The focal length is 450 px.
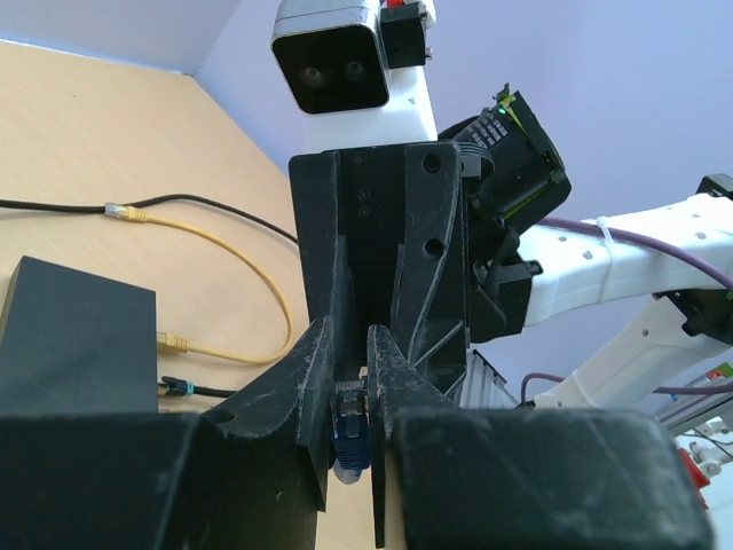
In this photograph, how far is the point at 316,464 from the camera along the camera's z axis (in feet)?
0.302

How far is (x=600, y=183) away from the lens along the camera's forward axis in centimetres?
69.9

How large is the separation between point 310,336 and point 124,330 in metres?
0.277

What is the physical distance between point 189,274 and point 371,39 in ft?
1.221

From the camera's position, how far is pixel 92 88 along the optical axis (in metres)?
0.564

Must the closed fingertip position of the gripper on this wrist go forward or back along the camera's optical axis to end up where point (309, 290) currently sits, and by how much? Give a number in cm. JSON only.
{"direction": "forward", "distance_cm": 2.1}

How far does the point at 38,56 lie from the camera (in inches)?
20.77

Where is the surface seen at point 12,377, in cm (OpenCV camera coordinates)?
(-21.7, 5.8, 26.8)

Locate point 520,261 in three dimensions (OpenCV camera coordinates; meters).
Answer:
(0.102, -0.013, 0.304)

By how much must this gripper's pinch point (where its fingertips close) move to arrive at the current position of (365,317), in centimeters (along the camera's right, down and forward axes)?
(0.4, 0.0, 5.5)

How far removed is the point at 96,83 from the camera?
0.578m

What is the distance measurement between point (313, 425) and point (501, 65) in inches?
28.83

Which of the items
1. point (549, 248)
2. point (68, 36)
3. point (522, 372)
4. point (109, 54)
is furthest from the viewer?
point (522, 372)

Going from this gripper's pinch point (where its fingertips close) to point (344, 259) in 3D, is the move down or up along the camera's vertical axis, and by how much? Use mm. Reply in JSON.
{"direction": "up", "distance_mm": 25}

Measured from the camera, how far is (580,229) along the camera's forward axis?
0.325 m

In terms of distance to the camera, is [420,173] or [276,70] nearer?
[420,173]

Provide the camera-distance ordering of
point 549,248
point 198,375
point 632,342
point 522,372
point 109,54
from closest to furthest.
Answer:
point 549,248 < point 198,375 < point 632,342 < point 109,54 < point 522,372

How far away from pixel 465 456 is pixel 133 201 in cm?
53.2

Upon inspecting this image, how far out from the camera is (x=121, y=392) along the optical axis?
311 mm

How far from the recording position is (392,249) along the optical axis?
0.640ft

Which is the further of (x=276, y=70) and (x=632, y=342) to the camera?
(x=276, y=70)

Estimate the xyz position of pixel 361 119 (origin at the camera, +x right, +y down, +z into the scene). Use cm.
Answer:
(-0.4, -7.1, 19.6)

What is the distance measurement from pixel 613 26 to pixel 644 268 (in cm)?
49.7

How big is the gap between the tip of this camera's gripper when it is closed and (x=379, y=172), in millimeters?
73

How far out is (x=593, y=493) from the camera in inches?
1.19

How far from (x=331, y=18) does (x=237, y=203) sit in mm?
502
